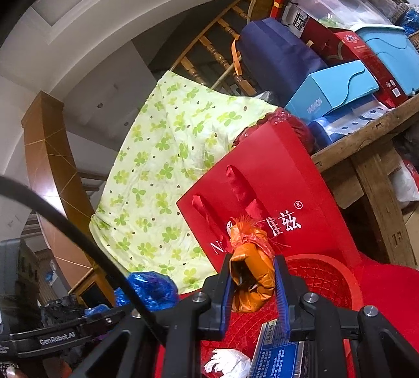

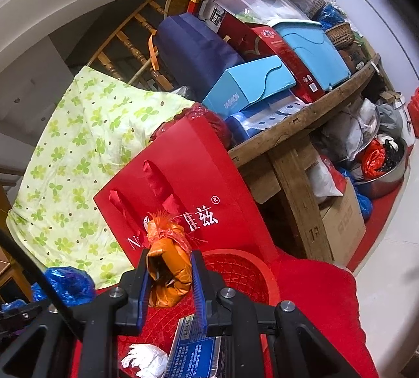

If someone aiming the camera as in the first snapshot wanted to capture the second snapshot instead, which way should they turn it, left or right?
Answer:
Right.
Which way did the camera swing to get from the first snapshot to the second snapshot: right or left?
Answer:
Right.
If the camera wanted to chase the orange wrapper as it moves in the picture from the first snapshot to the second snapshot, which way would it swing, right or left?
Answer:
Left.
